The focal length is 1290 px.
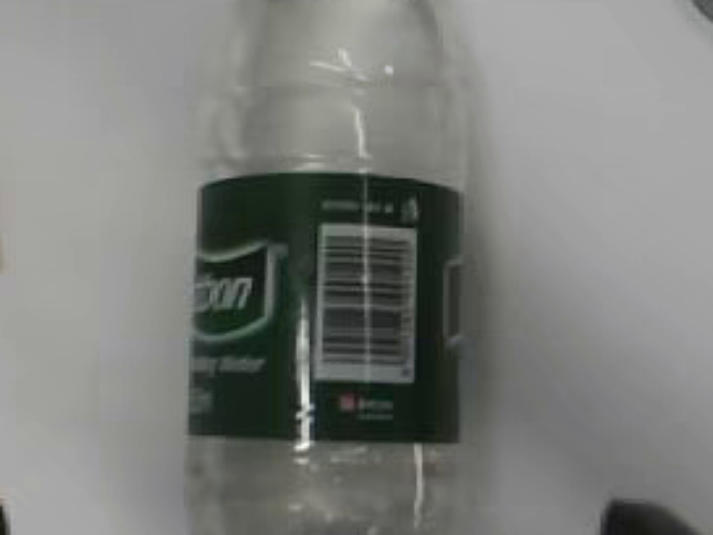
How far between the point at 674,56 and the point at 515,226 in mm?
58

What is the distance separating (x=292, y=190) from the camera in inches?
10.22

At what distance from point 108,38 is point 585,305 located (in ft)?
0.443

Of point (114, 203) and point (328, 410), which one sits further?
point (114, 203)

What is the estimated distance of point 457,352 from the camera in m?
0.273

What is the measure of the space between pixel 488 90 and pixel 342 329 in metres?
0.094

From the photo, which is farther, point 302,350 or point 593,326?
point 593,326

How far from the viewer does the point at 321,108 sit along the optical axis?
0.265 metres

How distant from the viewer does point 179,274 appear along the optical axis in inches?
12.29

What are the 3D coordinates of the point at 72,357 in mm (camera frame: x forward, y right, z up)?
(309, -69, -22)

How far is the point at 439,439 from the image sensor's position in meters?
0.263

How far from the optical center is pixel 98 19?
32.0 centimetres

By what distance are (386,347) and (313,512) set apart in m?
0.036

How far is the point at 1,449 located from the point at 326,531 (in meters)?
0.092

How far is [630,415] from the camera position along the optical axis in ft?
1.025

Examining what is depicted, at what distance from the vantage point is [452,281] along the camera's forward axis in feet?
0.895

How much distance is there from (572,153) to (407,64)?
66 mm

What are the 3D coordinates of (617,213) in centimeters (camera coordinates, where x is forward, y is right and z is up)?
(31.9, 6.3, 1.3)

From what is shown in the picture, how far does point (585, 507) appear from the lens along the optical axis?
1.014 ft

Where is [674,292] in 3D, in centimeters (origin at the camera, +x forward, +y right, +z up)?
(31.7, 7.6, -0.6)

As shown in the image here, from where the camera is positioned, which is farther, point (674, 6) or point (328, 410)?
point (674, 6)
